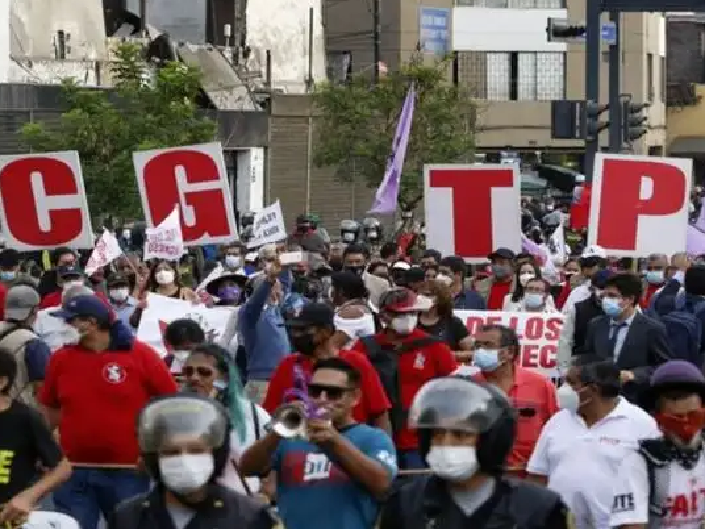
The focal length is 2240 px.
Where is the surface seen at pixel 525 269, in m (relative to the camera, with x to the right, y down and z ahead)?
(1.50, 0.04, 19.48)

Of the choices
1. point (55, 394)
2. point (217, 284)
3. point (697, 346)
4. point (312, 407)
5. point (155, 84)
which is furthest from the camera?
point (155, 84)

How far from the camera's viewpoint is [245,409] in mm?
9674

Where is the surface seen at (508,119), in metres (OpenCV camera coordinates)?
(4.74, -4.42, 68.00)

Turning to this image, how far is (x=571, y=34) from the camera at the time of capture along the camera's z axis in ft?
96.9

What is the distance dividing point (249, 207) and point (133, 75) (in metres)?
10.1

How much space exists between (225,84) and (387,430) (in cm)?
3537

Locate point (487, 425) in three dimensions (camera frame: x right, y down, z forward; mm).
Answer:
(372, 445, 6189)

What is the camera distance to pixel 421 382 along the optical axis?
11.7 metres

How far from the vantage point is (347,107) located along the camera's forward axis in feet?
147

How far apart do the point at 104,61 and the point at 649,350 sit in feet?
103

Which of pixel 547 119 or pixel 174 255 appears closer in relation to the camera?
pixel 174 255

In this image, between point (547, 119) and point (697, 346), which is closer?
point (697, 346)

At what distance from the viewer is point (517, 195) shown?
20193mm

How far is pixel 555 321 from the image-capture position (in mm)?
16512

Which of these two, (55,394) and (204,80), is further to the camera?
(204,80)

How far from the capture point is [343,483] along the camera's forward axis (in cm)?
793

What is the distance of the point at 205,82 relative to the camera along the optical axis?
144ft

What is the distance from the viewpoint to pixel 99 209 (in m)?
31.8

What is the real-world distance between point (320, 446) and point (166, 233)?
11.7m

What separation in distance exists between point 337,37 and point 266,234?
143ft

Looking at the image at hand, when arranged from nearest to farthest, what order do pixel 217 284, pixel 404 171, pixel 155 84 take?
pixel 217 284
pixel 155 84
pixel 404 171

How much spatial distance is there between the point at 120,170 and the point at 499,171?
40.8 feet
